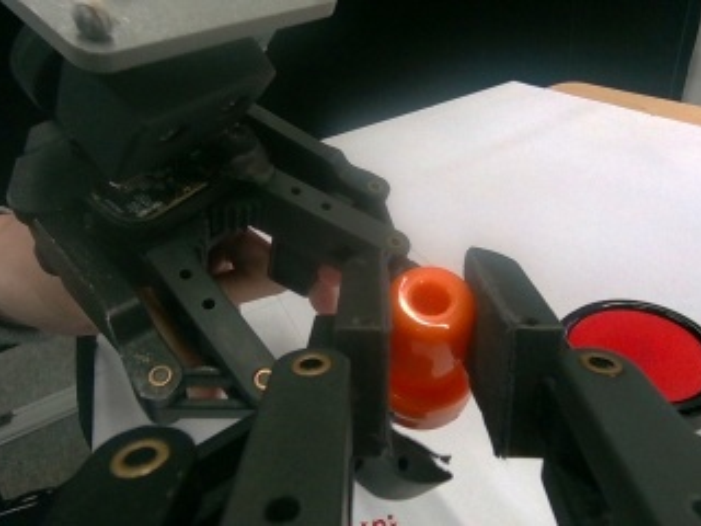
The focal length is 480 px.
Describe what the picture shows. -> Dark robotic gripper jaws surround a shiny orange rounded object over a white surface, with a red disc with a black rim to the right and part of a person's hand and another dark mechanism on the left.
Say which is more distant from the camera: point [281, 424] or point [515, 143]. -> point [515, 143]
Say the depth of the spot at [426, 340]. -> 83 mm
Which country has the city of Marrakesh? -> Morocco
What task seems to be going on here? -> A gripper seems to be grasping or handing over a small object above a table.
